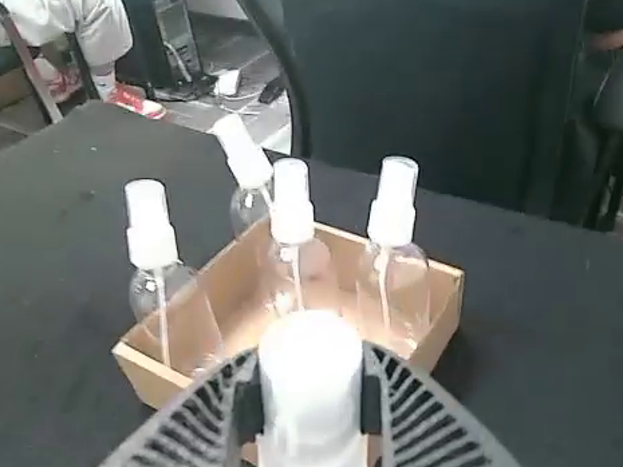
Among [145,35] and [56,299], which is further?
[145,35]

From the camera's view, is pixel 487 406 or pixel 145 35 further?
pixel 145 35

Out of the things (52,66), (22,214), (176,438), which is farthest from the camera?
(52,66)

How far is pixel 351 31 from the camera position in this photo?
0.664 meters

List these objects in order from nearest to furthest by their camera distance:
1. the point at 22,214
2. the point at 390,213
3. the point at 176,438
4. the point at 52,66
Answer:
the point at 176,438, the point at 390,213, the point at 22,214, the point at 52,66

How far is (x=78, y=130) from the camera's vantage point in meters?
0.642

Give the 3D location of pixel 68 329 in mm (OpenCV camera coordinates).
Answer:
(-166, 67, 426)

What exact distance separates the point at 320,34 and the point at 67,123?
0.287 meters

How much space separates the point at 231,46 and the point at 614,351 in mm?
2443

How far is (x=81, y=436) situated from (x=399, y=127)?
1.608 ft

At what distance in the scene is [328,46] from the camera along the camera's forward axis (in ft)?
2.274

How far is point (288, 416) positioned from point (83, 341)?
33.2cm

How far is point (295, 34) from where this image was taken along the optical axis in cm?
70.8

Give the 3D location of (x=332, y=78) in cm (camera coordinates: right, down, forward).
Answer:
(2.5, -18.2, 71.7)

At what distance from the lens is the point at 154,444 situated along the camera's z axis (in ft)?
0.318

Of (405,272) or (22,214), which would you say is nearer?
(405,272)

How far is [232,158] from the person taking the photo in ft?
1.139

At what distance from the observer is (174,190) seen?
21.15 inches

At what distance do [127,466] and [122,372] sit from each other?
318mm

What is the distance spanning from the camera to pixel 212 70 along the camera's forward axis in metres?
2.447

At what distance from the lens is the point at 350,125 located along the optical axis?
29.41 inches

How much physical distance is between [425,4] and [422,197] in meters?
0.230

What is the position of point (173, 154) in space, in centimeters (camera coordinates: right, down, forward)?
(-12.9, -7.4, 58.1)
